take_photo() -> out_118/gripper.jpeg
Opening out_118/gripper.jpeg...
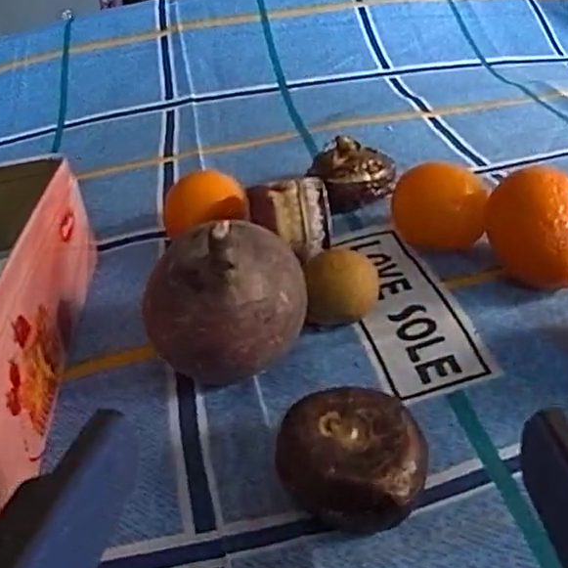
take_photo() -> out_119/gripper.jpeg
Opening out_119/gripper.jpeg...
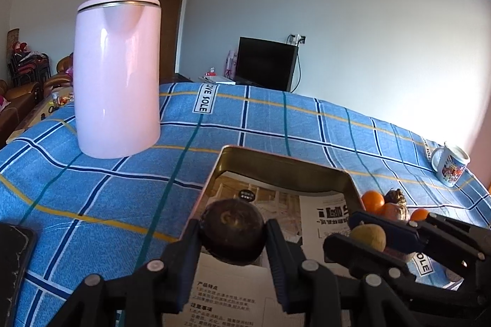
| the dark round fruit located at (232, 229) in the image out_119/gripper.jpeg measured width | 3 centimeters |
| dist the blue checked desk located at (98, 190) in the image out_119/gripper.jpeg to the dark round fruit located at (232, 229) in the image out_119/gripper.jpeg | 18 centimeters |
